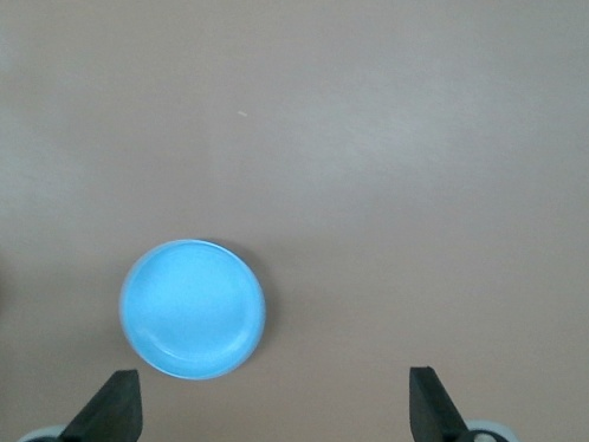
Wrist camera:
By my estimate, the blue plate near x=193, y=307 is sixty-six centimetres from the camera.
By my estimate, the spot at pixel x=161, y=32 is sixty-three centimetres from the camera.
By my estimate, the spot at pixel x=494, y=210 is sixty-four centimetres from the camera.
By my estimate, the spot at pixel x=253, y=160 is sixty-four centimetres from the camera.
By my estimate, the spot at pixel x=168, y=233 is sixty-six centimetres from the camera.
